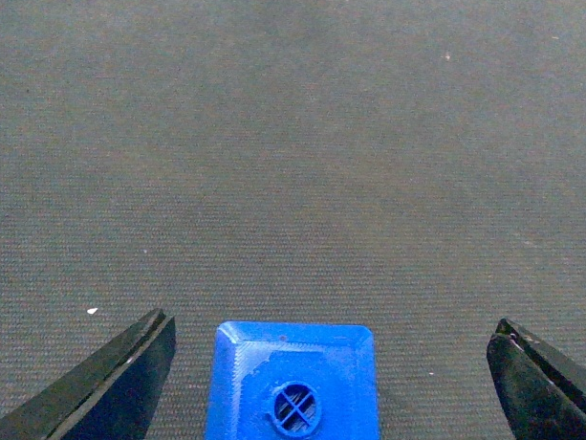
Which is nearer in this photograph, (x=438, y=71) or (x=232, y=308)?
(x=232, y=308)

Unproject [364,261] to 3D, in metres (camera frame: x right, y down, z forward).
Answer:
(0.036, 0.021, 0.192)

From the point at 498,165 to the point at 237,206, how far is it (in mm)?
157

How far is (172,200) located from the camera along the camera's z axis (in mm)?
205

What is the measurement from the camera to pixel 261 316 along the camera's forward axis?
176mm

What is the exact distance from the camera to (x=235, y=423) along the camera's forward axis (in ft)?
0.31

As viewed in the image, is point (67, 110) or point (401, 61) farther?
point (401, 61)

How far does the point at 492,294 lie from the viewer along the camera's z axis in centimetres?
18.6

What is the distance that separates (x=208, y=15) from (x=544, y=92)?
24.8 cm

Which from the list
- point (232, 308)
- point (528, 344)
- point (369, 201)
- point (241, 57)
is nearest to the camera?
point (528, 344)

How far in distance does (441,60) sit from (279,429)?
27.4 centimetres

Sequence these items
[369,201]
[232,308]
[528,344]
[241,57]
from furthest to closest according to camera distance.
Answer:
[241,57] > [369,201] > [232,308] > [528,344]

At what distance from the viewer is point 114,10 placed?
0.28 meters

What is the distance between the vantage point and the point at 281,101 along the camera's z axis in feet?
0.81

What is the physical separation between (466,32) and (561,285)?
0.690ft

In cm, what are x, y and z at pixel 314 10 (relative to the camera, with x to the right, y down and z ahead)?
(1.6, -16.3, 30.1)

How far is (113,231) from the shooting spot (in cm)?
19.4

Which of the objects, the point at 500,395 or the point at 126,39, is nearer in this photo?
the point at 500,395

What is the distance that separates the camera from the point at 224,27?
28.3cm

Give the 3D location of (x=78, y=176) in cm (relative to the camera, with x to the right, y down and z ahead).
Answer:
(-11.5, -2.3, 21.0)

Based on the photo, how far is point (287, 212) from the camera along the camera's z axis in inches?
8.06

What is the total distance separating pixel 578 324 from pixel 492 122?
0.13 meters

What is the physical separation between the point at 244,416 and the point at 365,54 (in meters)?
0.26
